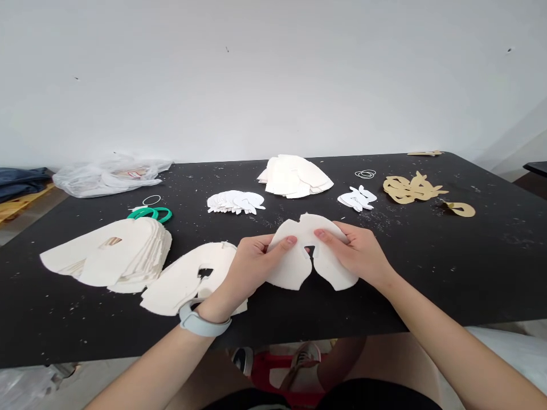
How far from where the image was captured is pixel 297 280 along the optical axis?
0.248 metres

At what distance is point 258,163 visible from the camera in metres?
0.624

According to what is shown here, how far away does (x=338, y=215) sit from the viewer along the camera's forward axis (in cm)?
40.3

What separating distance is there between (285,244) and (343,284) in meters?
0.103

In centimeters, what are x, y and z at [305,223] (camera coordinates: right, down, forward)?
(4.7, 3.5, 25.3)

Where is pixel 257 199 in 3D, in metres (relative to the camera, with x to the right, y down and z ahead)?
(-0.038, -0.019, 0.447)

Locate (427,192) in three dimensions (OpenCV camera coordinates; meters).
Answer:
(0.403, -0.043, 0.446)

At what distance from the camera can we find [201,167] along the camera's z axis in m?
0.604

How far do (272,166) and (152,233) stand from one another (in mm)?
334

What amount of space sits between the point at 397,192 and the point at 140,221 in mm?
594

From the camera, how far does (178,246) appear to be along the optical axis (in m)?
0.360

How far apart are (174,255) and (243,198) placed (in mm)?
210

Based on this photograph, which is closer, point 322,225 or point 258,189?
point 322,225

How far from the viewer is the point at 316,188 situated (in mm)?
458

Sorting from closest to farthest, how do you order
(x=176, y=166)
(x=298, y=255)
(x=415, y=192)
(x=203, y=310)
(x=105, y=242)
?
1. (x=203, y=310)
2. (x=298, y=255)
3. (x=105, y=242)
4. (x=415, y=192)
5. (x=176, y=166)

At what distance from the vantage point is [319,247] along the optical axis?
0.252 meters

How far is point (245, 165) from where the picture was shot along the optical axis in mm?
607

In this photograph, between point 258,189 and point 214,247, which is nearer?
point 214,247

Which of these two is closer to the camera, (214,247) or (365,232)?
(365,232)

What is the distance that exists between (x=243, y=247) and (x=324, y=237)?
11.2 cm

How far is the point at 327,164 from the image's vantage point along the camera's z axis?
0.590 m

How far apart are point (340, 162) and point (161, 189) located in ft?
1.879

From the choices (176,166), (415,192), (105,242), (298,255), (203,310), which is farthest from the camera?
(176,166)
